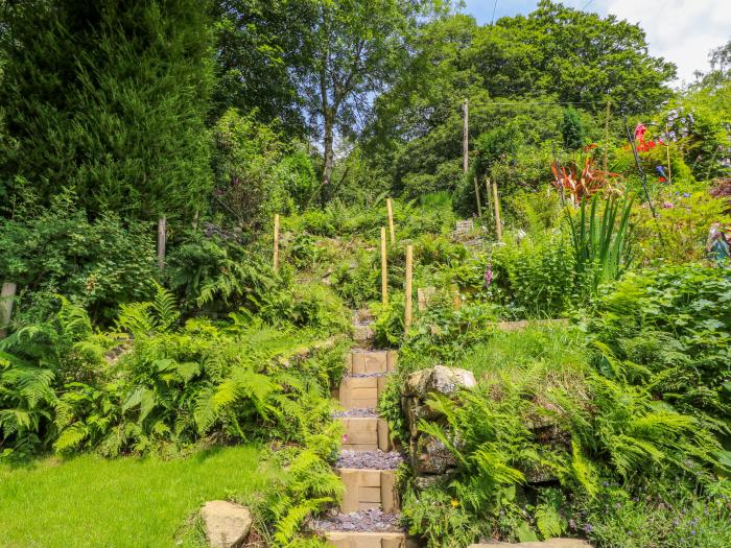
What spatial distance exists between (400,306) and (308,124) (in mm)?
11453

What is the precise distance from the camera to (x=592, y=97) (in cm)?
2320

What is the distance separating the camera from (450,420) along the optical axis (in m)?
2.72

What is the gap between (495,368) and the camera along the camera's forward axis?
3139 mm

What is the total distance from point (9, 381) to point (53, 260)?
1.37 meters

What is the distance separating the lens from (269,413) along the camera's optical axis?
147 inches

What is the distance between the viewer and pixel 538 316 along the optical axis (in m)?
4.04

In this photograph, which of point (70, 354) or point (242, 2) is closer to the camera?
point (70, 354)

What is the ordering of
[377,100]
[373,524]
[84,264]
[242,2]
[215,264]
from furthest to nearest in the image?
[377,100] > [242,2] > [215,264] > [84,264] > [373,524]

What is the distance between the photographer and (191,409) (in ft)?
11.7

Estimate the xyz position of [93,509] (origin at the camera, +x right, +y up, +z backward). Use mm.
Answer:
(-1873, -1625, -2680)

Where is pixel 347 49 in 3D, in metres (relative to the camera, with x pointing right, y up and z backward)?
(-0.66, 8.14, -14.12)

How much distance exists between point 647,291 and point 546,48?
89.2 ft

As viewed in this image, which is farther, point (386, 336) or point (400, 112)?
point (400, 112)

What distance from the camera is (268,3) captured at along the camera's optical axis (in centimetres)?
1174

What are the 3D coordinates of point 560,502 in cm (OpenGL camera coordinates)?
(124, -145, -247)

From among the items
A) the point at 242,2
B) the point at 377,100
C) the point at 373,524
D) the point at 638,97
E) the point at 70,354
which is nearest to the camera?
the point at 373,524

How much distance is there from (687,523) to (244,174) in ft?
26.0

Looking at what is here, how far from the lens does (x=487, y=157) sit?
11.1m

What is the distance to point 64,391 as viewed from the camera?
3590mm

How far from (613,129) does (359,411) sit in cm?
1958

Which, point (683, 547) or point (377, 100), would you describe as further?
point (377, 100)

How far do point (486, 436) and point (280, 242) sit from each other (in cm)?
620
